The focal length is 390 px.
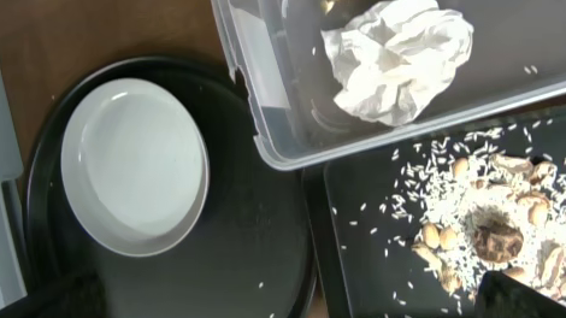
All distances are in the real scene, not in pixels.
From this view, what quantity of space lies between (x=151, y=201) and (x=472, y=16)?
359 mm

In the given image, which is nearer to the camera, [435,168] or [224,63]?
[435,168]

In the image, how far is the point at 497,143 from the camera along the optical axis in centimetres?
31.4

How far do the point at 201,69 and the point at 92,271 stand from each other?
0.911 feet

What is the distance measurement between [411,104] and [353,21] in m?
0.085

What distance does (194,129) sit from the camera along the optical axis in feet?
1.260

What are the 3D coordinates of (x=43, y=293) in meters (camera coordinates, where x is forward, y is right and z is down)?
(0.078, -0.047, 0.026)

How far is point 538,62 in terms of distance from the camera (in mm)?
297

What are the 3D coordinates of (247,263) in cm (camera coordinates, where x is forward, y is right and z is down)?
(39.7, -3.5, 10.4)

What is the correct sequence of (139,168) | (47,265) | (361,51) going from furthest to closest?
(47,265)
(139,168)
(361,51)

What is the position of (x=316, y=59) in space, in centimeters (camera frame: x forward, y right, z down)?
(35.4, 3.0, -9.1)

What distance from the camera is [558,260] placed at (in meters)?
0.304

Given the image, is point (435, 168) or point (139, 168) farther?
point (139, 168)

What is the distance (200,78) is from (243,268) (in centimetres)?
19.7

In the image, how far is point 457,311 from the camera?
336 millimetres

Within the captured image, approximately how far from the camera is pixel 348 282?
1.198 feet

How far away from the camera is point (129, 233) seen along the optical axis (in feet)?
1.440

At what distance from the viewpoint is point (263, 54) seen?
319 mm

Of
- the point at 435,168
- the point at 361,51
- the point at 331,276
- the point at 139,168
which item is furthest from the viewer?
the point at 139,168

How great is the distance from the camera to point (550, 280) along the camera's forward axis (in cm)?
30.6

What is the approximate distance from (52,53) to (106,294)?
294 mm

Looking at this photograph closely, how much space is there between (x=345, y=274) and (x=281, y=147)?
15.5cm

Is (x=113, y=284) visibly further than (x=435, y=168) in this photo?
Yes
